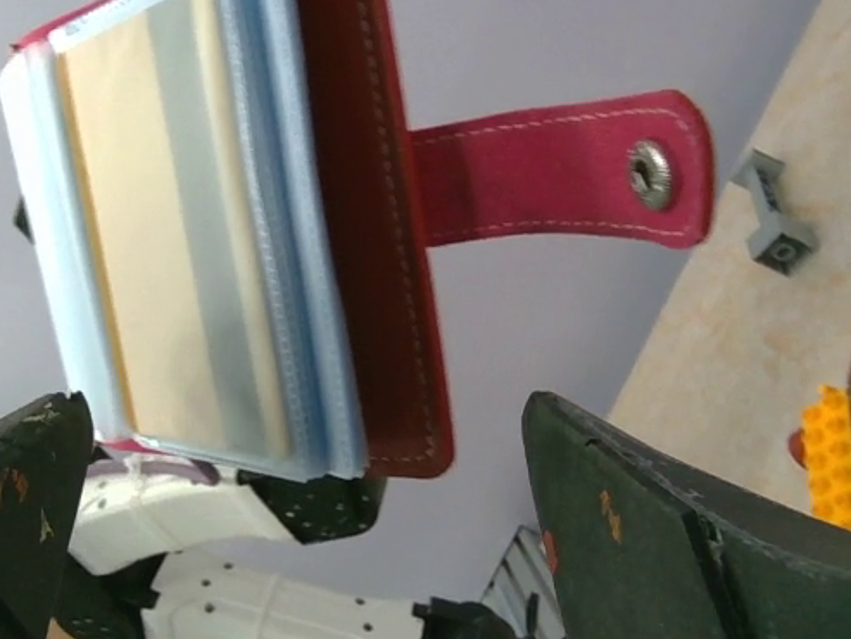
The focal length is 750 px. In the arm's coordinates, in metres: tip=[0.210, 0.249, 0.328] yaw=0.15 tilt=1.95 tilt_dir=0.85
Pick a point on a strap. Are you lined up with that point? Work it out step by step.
Strap: pixel (525, 170)
Where the gripper would land if lowered straight down: (299, 406)
Error right in the image: about 0.052 m
Error up in the image: about -0.032 m (measured in the arm's xy plane; from this camera angle, the point appears above the landing spot)
Image right, in the arm's axes = (cos(yaw), sin(yaw)) = (cos(0.15), sin(0.15)) = (0.989, 0.149)
Image up, in the arm's axes = (-sin(yaw), cos(yaw)) = (-0.149, 0.989)
Move = error right * image right + error up * image up = 0.052 * (0.989, 0.149) + (-0.032) * (-0.149, 0.989) = (0.056, -0.024) m
Goal = tip + move = (0.210, 0.249) + (0.056, -0.024) = (0.266, 0.225) m
Distance to move = sqrt(0.056^2 + (-0.024)^2) = 0.061 m
Lined up (within 0.02 m)? 0.061 >= 0.02, so no
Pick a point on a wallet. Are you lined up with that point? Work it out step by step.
Wallet: pixel (285, 385)
Where the gripper would land if lowered straight down: (299, 406)
Error right in the image: about 0.003 m
Error up in the image: about -0.016 m (measured in the arm's xy plane; from this camera angle, the point appears above the landing spot)
Image right, in the arm's axes = (cos(yaw), sin(yaw)) = (cos(0.15), sin(0.15)) = (0.989, 0.149)
Image up, in the arm's axes = (-sin(yaw), cos(yaw)) = (-0.149, 0.989)
Move = error right * image right + error up * image up = 0.003 * (0.989, 0.149) + (-0.016) * (-0.149, 0.989) = (0.005, -0.015) m
Goal = tip + move = (0.210, 0.249) + (0.005, -0.015) = (0.215, 0.234) m
Distance to move = sqrt(0.005^2 + (-0.015)^2) = 0.016 m
Lined up (within 0.02 m)? 0.016 < 0.02, so yes
